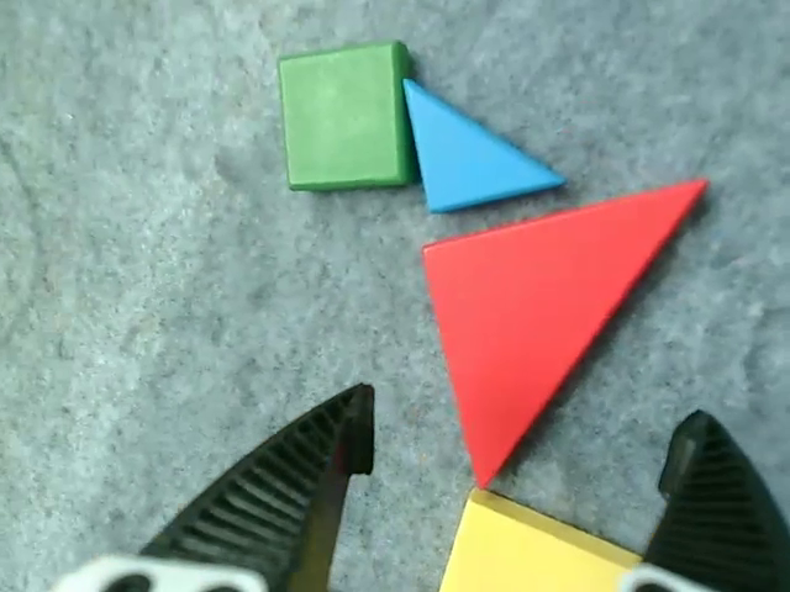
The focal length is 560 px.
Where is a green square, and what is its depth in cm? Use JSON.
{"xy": [343, 117], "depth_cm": 15.0}
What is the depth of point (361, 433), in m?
0.114
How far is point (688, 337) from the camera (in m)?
0.132
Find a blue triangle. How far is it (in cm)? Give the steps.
Location: (463, 153)
Endpoints: (433, 211), (486, 128)
Size in the image = √((486 − 433)² + (211 − 128)²) = 98 px
Physical size ≈ 2.4 cm
Distance from the camera = focal length × physical size ÷ size in the image = 560 × 2.4 ÷ 98 = 13.7 cm
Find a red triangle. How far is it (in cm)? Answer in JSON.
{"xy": [537, 302], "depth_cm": 13.6}
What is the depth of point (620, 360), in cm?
14.0
